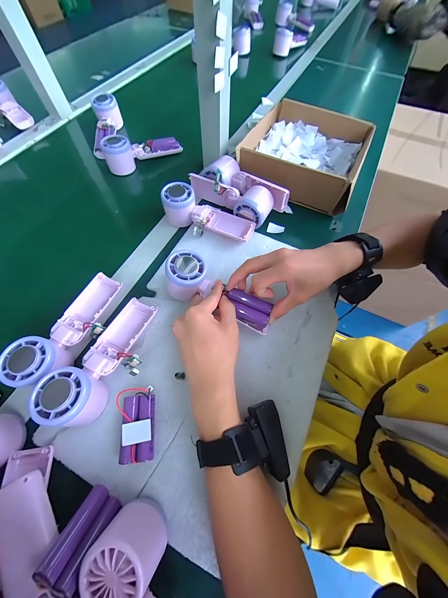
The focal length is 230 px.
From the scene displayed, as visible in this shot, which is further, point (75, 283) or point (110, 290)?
point (75, 283)

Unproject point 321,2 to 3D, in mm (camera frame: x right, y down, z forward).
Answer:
(437, -1332, 1021)

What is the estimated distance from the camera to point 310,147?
0.508 meters

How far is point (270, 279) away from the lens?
0.270 m

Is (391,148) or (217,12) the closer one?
(217,12)

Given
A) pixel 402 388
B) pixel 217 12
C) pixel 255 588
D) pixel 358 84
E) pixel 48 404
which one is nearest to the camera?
pixel 255 588

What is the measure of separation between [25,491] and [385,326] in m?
1.356

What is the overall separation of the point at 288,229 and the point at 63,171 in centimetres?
64.2

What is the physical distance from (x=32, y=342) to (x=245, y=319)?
26.0cm

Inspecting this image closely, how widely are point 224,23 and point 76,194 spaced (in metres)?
0.591

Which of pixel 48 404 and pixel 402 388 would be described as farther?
pixel 402 388

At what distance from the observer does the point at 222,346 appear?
0.243 meters

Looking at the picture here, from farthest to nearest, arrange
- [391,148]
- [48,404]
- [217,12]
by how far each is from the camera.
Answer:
[391,148], [217,12], [48,404]

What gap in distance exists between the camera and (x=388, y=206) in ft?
2.625

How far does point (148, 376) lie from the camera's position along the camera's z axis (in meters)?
0.292

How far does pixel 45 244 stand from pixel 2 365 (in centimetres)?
60.5

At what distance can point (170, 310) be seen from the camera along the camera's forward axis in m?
0.334

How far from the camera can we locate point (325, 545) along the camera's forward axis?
0.324 m

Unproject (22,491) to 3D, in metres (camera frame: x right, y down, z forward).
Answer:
(-0.185, 0.177, 0.209)

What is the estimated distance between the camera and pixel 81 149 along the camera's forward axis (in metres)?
0.623

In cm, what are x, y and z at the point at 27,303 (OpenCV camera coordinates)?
(-62.2, 1.4, 71.7)

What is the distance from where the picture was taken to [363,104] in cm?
85.0

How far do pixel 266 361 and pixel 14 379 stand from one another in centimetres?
29.1
